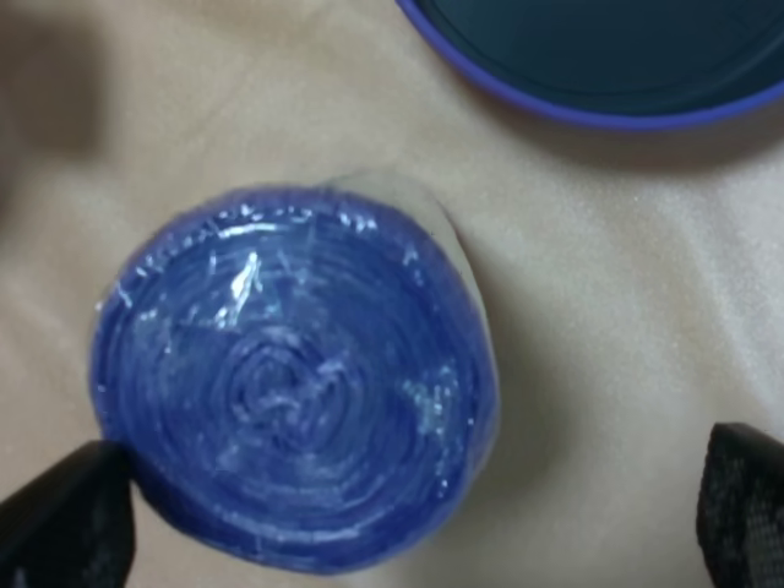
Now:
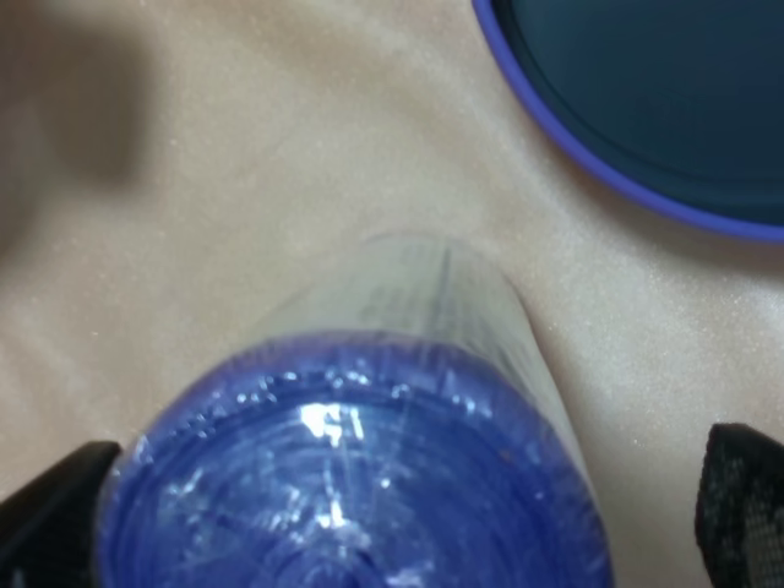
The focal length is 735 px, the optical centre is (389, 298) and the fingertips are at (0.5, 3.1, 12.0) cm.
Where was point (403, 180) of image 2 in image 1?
[334, 126]
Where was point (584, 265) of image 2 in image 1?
[501, 181]
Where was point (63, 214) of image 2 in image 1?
[38, 188]
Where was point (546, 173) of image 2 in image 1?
[458, 104]
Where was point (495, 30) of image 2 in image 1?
out of view
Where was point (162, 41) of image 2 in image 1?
[111, 26]
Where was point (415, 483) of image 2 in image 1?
[326, 290]
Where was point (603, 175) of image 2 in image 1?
[496, 90]
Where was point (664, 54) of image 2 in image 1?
out of view
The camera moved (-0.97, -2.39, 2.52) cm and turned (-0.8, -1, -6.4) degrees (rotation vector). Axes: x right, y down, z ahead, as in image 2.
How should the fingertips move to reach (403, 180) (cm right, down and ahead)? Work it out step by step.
In image 1: (334, 126)
Lens distortion: small
With the camera's turn undone = (334, 126) rotated by (0.8, 1, 6.4) degrees = (367, 111)
Disparity in y = 111 - 180 = -69 px
Pixels from centre = 111 - 298 = -187 px
Depth = (focal length * move down - pixels from centre * move ahead) / disparity = (735 * (-2.39) - (-187) * 2.52) / (-69) = (-1756.65 - (-471.24)) / (-69) = -1285.41 / (-69) = 18.6 cm
Right of the camera = (x - centre x) * depth / focal length = (403 - 389) * 18.6 / 735 = 0.4 cm
Down from the camera = (y - centre y) * depth / focal length = (180 - 298) * 18.6 / 735 = -3.0 cm
Offset = (right, down, depth) - fingertips = (0.4, -3.0, 18.6) - (0.5, 3.1, 12.0) = (-0.1, -6.1, 6.6) cm
Would closing now pinch that exact spot? no
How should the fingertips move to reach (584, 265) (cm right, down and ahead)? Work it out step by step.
In image 1: (501, 181)
Lens distortion: small
With the camera's turn undone = (501, 181) rotated by (0.8, 1, 6.4) degrees = (527, 184)
Disparity in y = 184 - 265 = -81 px
Pixels from centre = 184 - 298 = -114 px
Depth = (focal length * move down - pixels from centre * move ahead) / disparity = (735 * (-2.39) - (-114) * 2.52) / (-81) = (-1756.65 - (-287.28)) / (-81) = -1469.37 / (-81) = 18.1 cm
Right of the camera = (x - centre x) * depth / focal length = (584 - 389) * 18.1 / 735 = 4.8 cm
Down from the camera = (y - centre y) * depth / focal length = (265 - 298) * 18.1 / 735 = -0.8 cm
Offset = (right, down, depth) - fingertips = (4.8, -0.8, 18.1) - (0.5, 3.1, 12.0) = (4.3, -3.9, 6.1) cm
Would closing now pinch that exact spot? no
